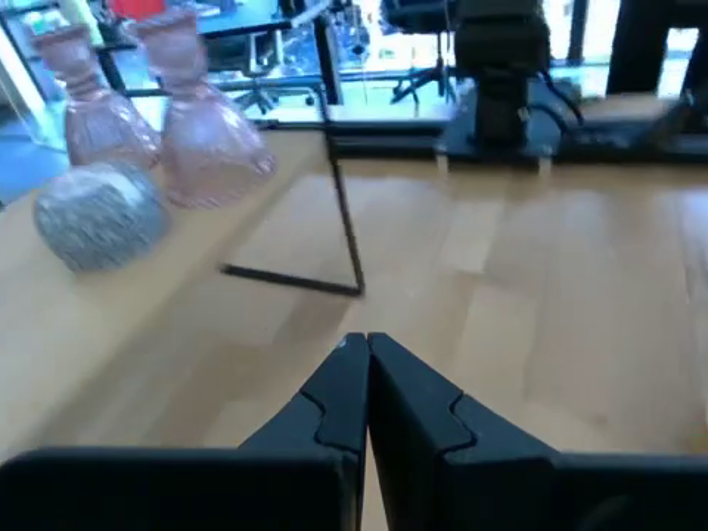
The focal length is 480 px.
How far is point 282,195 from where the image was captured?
27.5 centimetres

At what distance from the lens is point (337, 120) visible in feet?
2.212

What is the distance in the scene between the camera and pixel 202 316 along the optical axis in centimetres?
41.7

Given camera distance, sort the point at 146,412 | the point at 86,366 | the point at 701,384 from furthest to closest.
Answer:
the point at 146,412 → the point at 701,384 → the point at 86,366

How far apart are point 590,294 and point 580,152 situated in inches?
7.81

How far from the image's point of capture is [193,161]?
10.47 inches

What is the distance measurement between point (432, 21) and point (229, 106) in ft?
7.918

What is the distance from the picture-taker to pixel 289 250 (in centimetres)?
47.7

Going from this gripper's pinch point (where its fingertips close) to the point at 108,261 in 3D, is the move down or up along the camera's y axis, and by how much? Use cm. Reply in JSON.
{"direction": "up", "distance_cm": 2.2}

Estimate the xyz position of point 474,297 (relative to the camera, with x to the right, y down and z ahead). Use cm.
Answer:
(9.4, 2.5, 38.4)

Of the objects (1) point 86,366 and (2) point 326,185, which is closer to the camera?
(1) point 86,366

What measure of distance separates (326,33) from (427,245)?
1873mm

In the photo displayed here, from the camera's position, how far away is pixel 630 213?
43.7cm

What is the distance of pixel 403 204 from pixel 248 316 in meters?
0.205

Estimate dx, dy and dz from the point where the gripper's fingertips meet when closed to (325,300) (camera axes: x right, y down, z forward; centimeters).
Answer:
(-2.7, 0.9, 30.0)

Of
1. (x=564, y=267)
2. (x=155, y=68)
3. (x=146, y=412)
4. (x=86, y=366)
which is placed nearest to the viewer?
(x=86, y=366)

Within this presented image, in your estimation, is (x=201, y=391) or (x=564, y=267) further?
(x=564, y=267)

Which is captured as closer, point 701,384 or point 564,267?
point 701,384

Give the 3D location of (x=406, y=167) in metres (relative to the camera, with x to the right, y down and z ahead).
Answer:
(0.061, -0.116, 0.572)

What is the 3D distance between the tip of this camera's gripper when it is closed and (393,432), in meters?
0.032

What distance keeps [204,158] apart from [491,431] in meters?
0.239

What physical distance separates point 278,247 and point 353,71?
2.548 metres

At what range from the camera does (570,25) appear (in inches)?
115.10

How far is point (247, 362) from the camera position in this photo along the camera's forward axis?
0.365m

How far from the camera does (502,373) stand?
32.3 cm

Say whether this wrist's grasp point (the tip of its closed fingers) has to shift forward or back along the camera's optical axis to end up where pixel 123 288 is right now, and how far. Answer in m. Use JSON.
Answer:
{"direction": "forward", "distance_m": 0.105}

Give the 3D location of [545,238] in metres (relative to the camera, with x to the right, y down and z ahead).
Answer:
(0.165, -0.024, 0.428)
